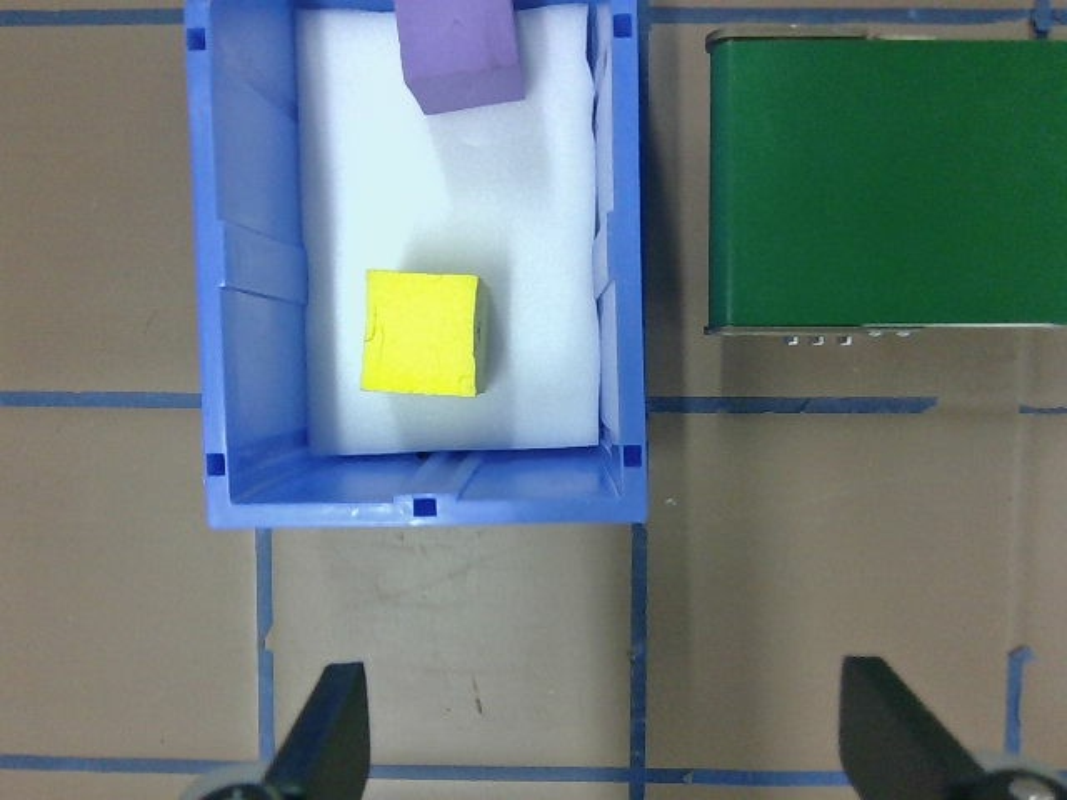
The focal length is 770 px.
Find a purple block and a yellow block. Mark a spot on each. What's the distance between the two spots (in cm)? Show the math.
Purple block: at (460, 62), depth: about 39.2 cm
Yellow block: at (424, 320), depth: about 39.5 cm
Offset across the image: about 13.3 cm
Depth offset = 39.5 - 39.2 = 0.3 cm
Distance = sqrt(offset across the image^2 + depth offset^2) = sqrt(13.3^2 + 0.3^2) = 13.3 cm
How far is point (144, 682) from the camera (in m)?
0.510
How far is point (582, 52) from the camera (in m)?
0.443
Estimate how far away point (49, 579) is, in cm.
50.8
